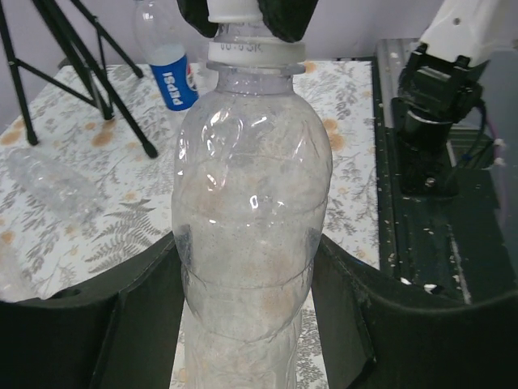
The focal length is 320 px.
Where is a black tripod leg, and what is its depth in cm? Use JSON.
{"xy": [19, 87], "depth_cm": 50.6}
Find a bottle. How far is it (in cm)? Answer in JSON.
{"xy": [163, 50], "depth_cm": 41.8}
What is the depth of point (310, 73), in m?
0.61
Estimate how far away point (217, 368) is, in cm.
12.3
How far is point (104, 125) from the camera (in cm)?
59.7
